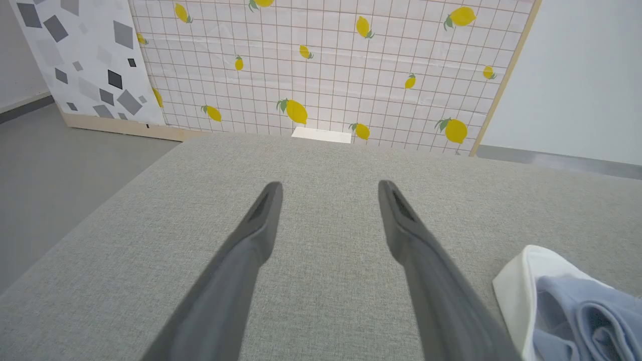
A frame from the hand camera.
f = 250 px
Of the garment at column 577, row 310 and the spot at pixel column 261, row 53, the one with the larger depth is the spot at pixel column 261, row 53.
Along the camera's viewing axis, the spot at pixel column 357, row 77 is 84.4 centimeters out.
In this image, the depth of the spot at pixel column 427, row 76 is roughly 80.8 centimeters.
